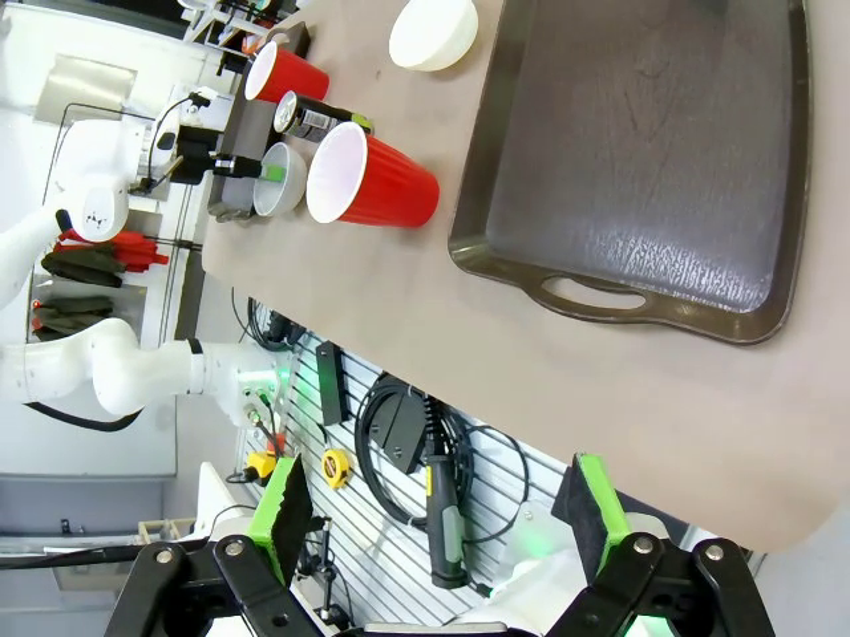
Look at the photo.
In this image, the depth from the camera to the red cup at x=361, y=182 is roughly 0.40 metres.
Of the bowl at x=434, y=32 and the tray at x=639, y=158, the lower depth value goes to the tray.
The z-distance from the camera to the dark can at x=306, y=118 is 0.51 metres.
